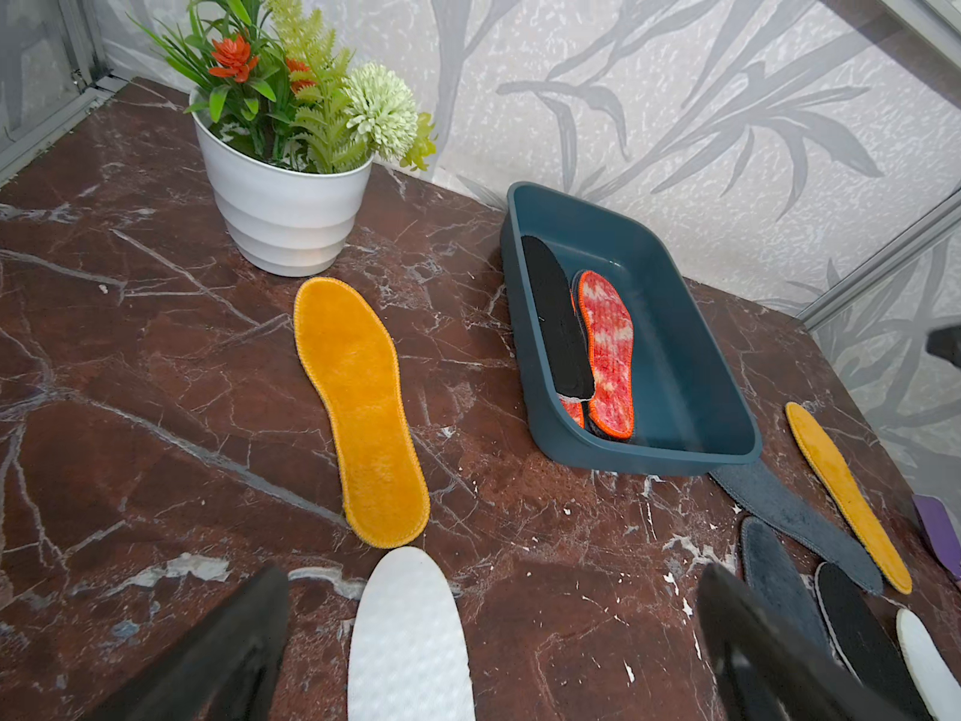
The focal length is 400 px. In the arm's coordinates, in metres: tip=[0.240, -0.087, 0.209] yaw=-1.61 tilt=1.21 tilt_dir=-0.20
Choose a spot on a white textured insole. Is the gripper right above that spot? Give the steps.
White textured insole: at (409, 682)
Where the gripper would land: (362, 671)
Offset right in the picture ≈ 0.028 m
Offset up in the picture ≈ -0.004 m
Picture right, in the arm's axes = (cos(yaw), sin(yaw)) = (cos(-1.61), sin(-1.61)) = (-0.039, -0.999)
Picture up, in the arm's axes = (-sin(yaw), cos(yaw)) = (0.999, -0.039)
Move = offset right × picture right + offset up × picture up = 0.028 × (-0.039, -0.999) + (-0.004) × (0.999, -0.039) = (-0.005, -0.028) m
Goal = tip + move = (0.240, -0.087) + (-0.005, -0.028) = (0.235, -0.115) m
Distance to move = √((-0.005)² + (-0.028)²) = 0.028 m
Lined up (within 0.02 m)? 0.028 ≥ 0.02, so no
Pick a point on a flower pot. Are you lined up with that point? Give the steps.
Flower pot: at (289, 214)
Where the gripper would land: (362, 671)
Offset right in the picture ≈ -0.121 m
Offset up in the picture ≈ 0.257 m
Picture right, in the arm's axes = (cos(yaw), sin(yaw)) = (cos(-1.61), sin(-1.61)) = (-0.039, -0.999)
Picture up, in the arm's axes = (-sin(yaw), cos(yaw)) = (0.999, -0.039)
Move = offset right × picture right + offset up × picture up = -0.121 × (-0.039, -0.999) + 0.257 × (0.999, -0.039) = (0.261, 0.111) m
Goal = tip + move = (0.240, -0.087) + (0.261, 0.111) = (0.501, 0.024) m
Distance to move = √(0.261² + 0.111²) = 0.284 m
Lined up (within 0.02 m)? 0.284 ≥ 0.02, so no
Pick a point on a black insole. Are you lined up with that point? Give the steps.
Black insole: at (561, 331)
Where the gripper would land: (362, 671)
Offset right in the picture ≈ 0.148 m
Offset up in the picture ≈ 0.282 m
Picture right, in the arm's axes = (cos(yaw), sin(yaw)) = (cos(-1.61), sin(-1.61)) = (-0.039, -0.999)
Picture up, in the arm's axes = (-sin(yaw), cos(yaw)) = (0.999, -0.039)
Move = offset right × picture right + offset up × picture up = 0.148 × (-0.039, -0.999) + 0.282 × (0.999, -0.039) = (0.276, -0.159) m
Goal = tip + move = (0.240, -0.087) + (0.276, -0.159) = (0.516, -0.246) m
Distance to move = √(0.276² + (-0.159)²) = 0.319 m
Lined up (within 0.02 m)? 0.319 ≥ 0.02, so no
